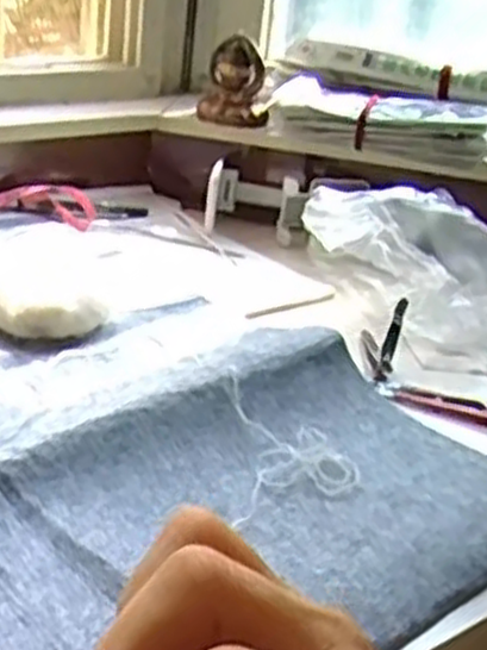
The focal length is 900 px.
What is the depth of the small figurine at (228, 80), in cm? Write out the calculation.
Edge pixels: (234, 33), (234, 126)
Actual span ≈ 9.7 cm
Span in the image = 126 - 33 = 93 px
Distance = focal length · actual span / span in the image = 900 · 9.7 / 93 = 93.9 cm
